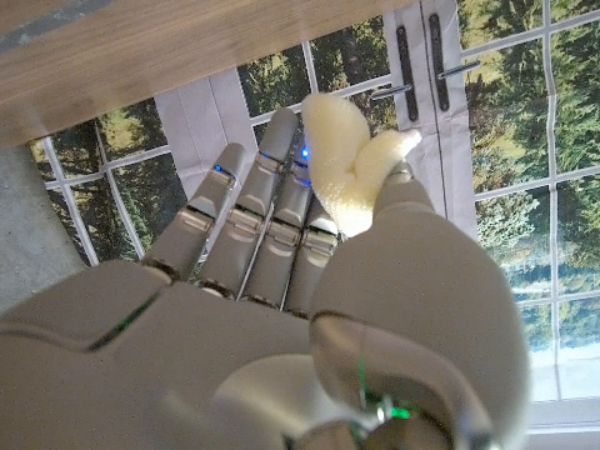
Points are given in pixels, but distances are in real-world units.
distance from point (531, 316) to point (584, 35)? About 40.7 centimetres.
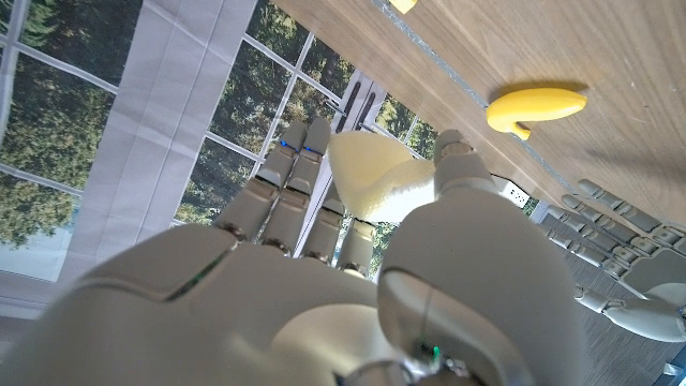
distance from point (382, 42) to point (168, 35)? About 39.0 centimetres.
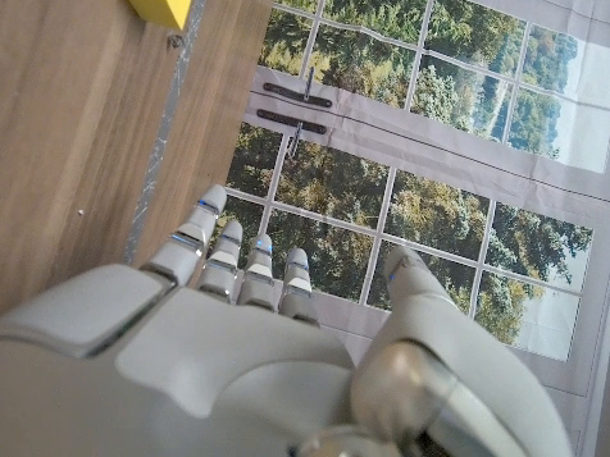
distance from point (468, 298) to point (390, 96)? About 36.5 centimetres.
